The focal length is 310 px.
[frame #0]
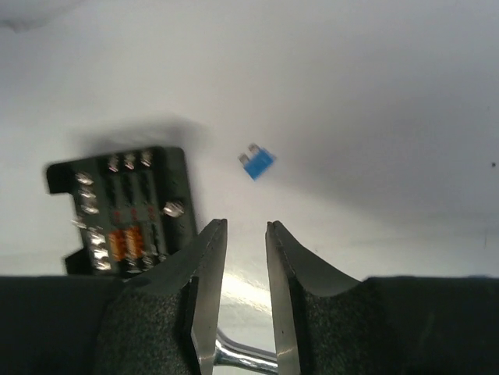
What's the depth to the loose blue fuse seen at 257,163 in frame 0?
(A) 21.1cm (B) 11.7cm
A
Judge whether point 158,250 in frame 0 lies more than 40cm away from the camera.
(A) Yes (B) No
B
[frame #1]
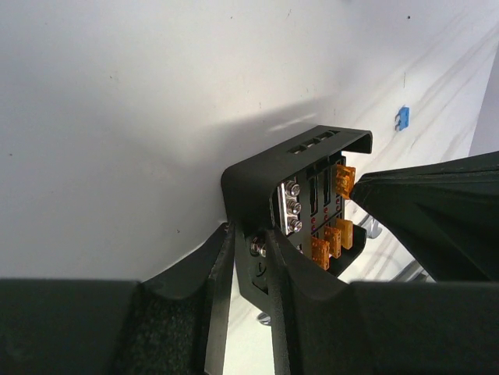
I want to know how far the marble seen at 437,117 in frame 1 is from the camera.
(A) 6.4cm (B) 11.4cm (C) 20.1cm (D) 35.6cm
D
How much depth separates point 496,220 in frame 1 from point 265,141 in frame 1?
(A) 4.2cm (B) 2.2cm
A
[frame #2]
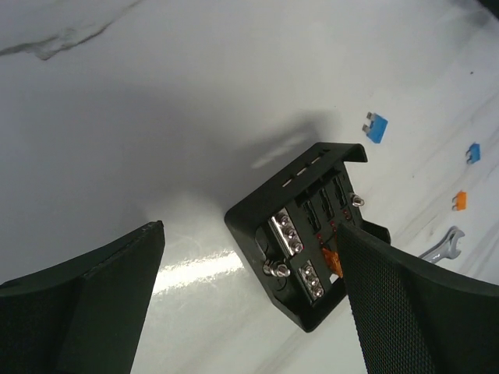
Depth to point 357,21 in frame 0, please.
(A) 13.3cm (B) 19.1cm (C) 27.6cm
B
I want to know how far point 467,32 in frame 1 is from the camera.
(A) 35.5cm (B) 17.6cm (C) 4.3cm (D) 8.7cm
A
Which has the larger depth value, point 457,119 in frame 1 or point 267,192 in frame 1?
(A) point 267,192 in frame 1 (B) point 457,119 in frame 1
B
